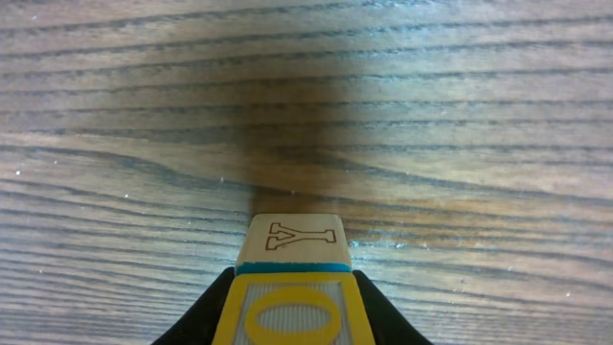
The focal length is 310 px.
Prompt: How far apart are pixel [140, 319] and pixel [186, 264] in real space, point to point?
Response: It's about 3.3 cm.

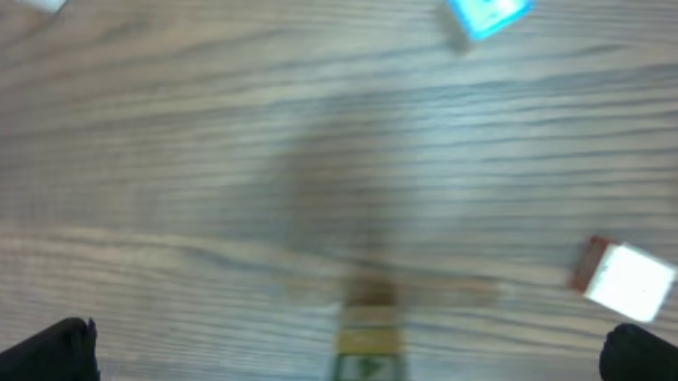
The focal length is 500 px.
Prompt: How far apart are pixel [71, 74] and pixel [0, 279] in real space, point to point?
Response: It's about 12.4 cm.

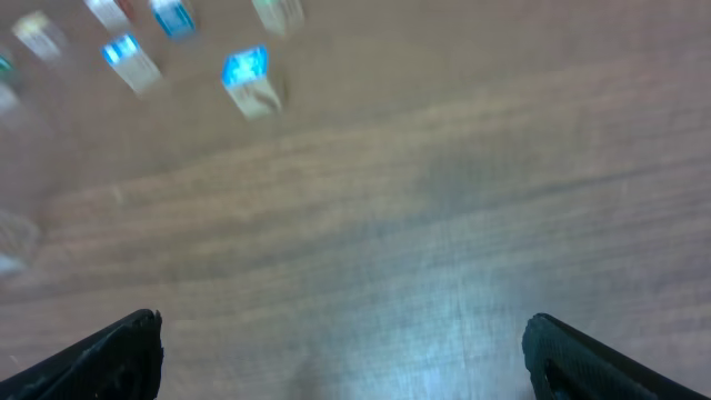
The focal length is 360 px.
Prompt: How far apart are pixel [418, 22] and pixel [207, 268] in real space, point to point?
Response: It's about 22.7 cm.

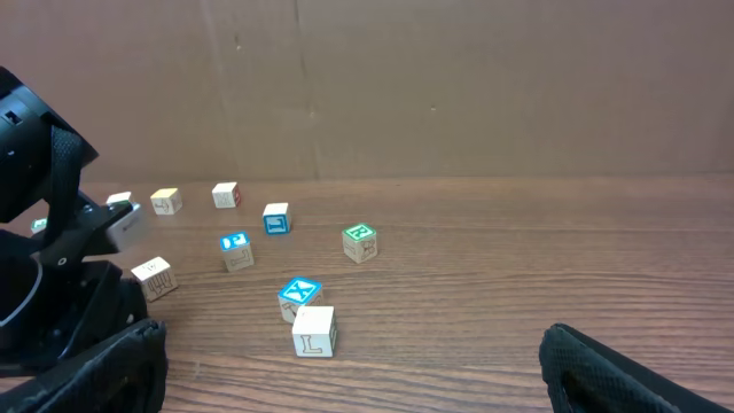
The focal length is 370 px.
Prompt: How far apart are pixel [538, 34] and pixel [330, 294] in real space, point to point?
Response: It's about 44.5 cm.

